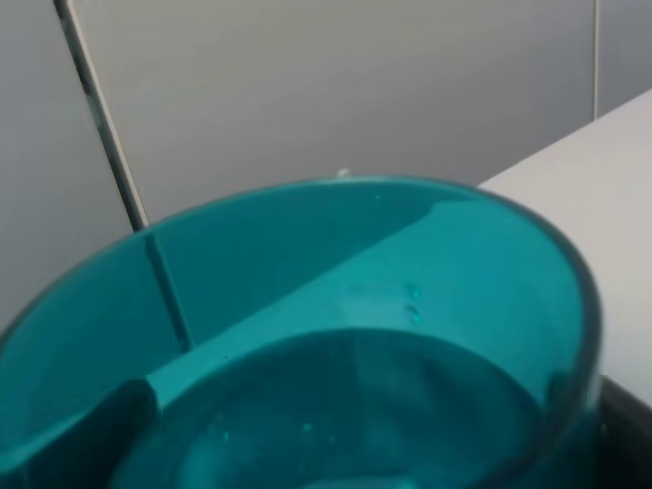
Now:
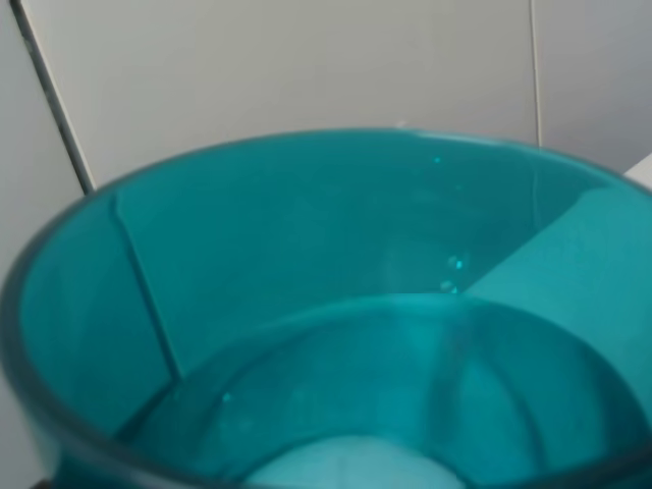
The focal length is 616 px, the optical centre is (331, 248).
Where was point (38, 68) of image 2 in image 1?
out of view
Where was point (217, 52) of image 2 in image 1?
out of view
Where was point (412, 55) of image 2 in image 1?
out of view
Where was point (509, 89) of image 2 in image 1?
out of view
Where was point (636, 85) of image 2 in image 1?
out of view
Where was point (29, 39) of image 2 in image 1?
out of view
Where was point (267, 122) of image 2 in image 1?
out of view
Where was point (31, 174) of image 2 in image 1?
out of view
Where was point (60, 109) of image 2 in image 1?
out of view
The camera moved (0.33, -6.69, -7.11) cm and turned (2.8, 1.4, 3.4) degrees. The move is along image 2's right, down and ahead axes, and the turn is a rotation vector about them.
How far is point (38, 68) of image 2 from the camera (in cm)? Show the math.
Match in image 1: out of view, so can't triangulate
Depth ~ 37.3 cm
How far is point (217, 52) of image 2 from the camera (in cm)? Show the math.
Match in image 1: out of view, so can't triangulate
Depth ~ 41.7 cm
